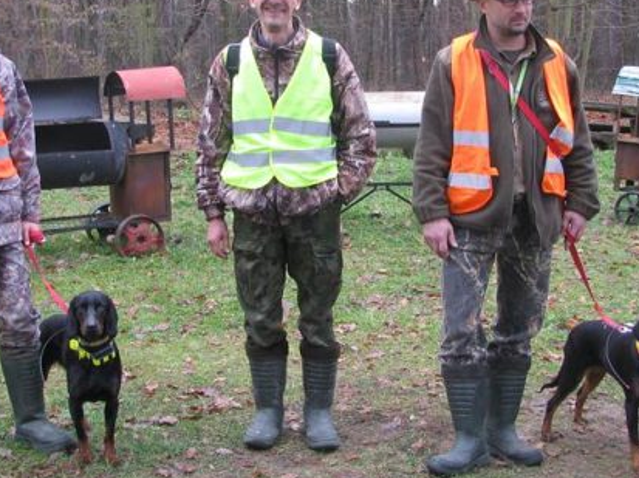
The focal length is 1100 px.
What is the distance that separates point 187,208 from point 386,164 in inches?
130

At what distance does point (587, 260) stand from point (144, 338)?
4111 mm

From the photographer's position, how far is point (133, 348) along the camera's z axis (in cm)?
691

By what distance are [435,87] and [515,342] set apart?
3.73ft

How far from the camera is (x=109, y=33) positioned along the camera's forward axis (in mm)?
22149

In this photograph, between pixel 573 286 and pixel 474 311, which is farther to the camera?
pixel 573 286

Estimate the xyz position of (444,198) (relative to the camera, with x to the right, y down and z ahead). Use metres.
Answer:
(0.50, -0.16, 4.36)

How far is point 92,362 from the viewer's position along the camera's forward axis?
467 centimetres

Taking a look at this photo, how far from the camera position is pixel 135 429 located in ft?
17.5

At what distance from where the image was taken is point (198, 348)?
690 cm

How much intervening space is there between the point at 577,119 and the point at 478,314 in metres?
0.90

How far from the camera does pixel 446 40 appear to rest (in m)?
25.1

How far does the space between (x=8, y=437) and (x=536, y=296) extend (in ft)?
8.19

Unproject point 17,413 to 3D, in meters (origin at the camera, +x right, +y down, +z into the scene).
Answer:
(-1.36, 0.79, 5.04)

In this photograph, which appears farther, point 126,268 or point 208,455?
point 126,268

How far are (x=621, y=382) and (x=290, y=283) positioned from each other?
4.34 meters

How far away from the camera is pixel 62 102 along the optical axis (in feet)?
31.8

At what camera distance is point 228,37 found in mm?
23809

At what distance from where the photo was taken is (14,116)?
4864 mm

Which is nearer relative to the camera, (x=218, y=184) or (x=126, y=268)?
(x=218, y=184)

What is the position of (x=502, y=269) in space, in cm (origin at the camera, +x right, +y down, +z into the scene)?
(76, 13, 455)
